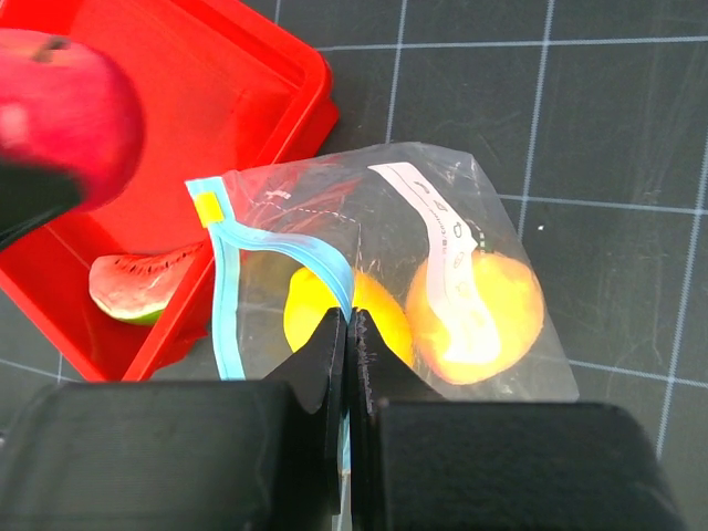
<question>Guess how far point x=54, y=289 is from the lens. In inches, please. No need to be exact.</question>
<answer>The depth is 15 in.</answer>
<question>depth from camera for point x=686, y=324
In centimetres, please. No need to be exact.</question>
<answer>The camera is 27 cm from point x=686, y=324.</answer>
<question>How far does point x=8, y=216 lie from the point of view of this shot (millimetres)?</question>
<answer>Depth: 161 mm.</answer>
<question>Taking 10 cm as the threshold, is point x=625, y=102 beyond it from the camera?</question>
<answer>Yes.</answer>
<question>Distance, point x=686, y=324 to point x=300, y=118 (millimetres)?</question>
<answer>The distance is about 277 mm.</answer>
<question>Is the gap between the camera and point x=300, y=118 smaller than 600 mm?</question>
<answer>Yes.</answer>
